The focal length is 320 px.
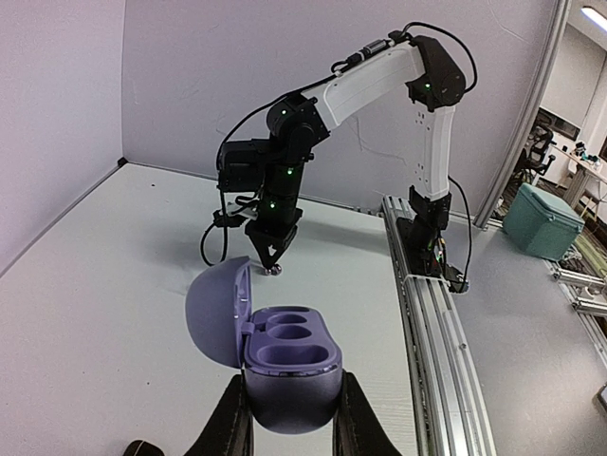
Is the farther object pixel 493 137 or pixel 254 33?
pixel 493 137

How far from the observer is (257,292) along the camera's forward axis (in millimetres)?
520

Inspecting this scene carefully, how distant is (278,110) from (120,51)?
0.560m

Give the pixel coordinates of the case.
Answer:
[284,361]

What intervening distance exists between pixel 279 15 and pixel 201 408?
0.745m

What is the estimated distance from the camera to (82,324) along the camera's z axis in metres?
0.388

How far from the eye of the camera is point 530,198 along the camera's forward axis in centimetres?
75.4

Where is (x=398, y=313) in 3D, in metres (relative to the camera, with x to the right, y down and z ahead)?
(0.183, 0.160, 0.533)

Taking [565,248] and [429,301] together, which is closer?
[429,301]

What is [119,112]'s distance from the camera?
755 mm

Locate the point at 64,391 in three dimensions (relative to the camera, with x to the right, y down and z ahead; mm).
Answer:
(-294, 215, 298)

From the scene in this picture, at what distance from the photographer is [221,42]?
0.655m

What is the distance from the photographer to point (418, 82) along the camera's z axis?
44.2 centimetres

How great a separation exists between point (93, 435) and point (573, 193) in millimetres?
4057

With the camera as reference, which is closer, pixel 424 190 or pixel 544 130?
pixel 424 190

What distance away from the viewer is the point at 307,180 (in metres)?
0.846

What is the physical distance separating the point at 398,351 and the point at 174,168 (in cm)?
72.6

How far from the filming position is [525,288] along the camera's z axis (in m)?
0.643
